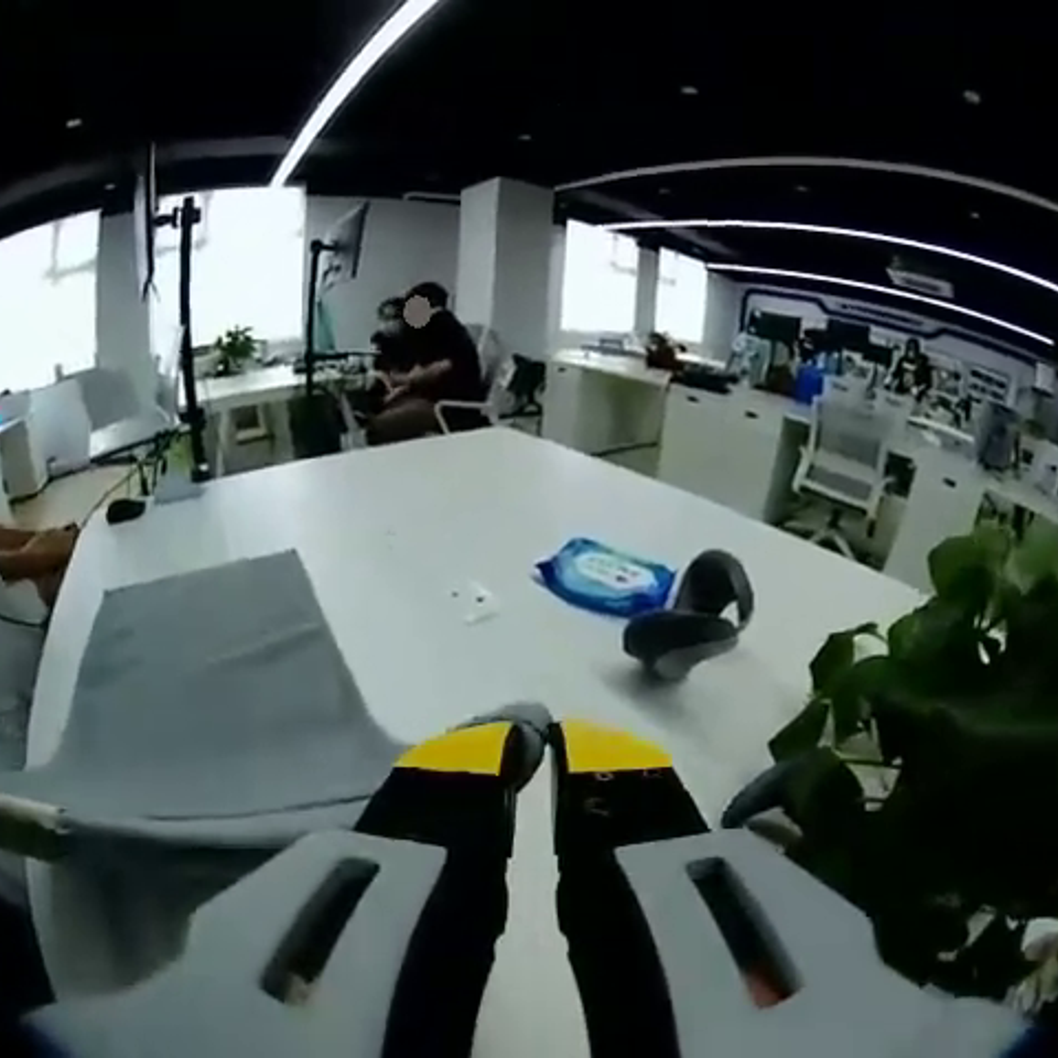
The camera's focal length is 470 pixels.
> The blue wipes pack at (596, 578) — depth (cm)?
Around 59.5 cm.
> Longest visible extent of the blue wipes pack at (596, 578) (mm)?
I make the blue wipes pack at (596, 578) about 161 mm.
